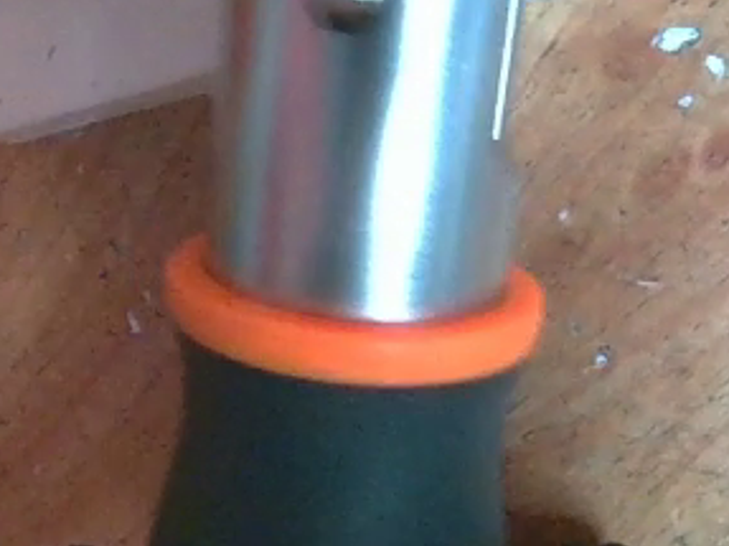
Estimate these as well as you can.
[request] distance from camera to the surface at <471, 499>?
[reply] 8.1 cm.
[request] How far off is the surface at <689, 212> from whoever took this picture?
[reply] 8.8 cm.
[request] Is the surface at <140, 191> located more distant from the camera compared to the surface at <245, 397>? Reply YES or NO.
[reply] YES.
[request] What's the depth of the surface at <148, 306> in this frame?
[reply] 10.1 cm.
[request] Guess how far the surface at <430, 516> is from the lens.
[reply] 7.7 cm.
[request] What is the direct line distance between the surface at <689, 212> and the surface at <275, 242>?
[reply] 3.9 cm.
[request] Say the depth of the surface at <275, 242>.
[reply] 7.1 cm.
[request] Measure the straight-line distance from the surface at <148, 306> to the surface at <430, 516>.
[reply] 3.9 cm.
